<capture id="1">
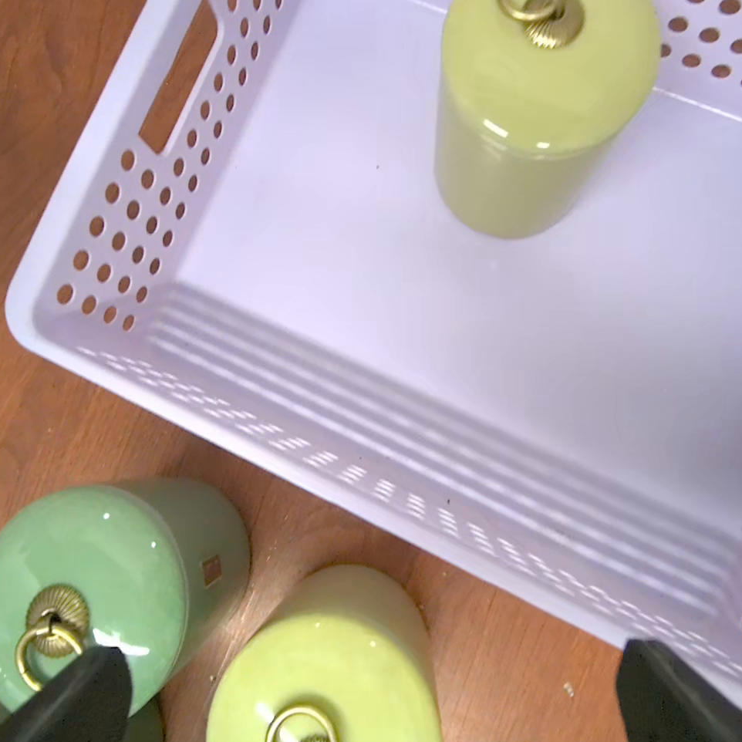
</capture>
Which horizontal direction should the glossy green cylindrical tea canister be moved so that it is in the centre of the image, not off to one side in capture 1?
left
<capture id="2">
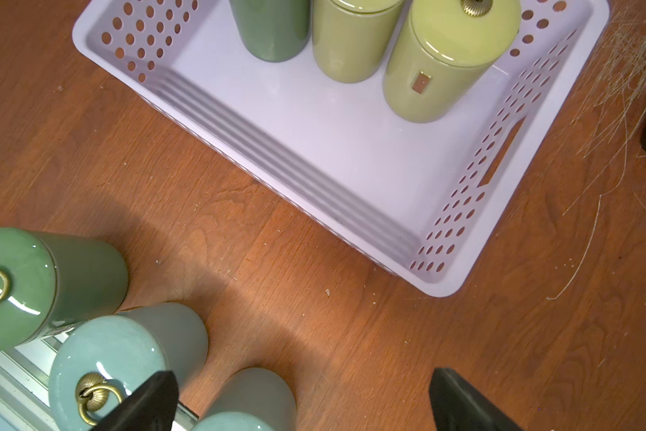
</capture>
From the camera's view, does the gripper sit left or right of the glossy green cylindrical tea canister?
right
